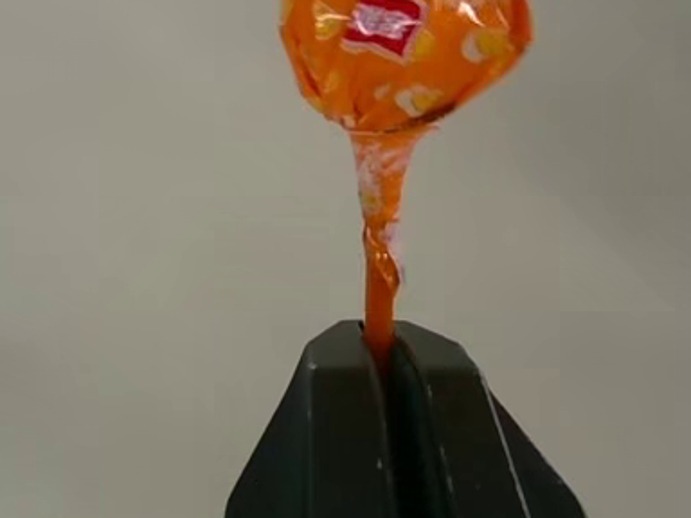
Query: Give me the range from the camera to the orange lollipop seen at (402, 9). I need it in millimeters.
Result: roughly 95mm
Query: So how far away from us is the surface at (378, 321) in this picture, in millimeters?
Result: roughly 91mm
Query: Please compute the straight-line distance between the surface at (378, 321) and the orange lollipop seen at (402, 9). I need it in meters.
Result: roughly 0.041m
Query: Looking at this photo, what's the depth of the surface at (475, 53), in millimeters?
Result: roughly 95mm
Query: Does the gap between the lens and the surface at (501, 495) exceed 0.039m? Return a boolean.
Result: true
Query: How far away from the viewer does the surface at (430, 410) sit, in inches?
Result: roughly 2.8in
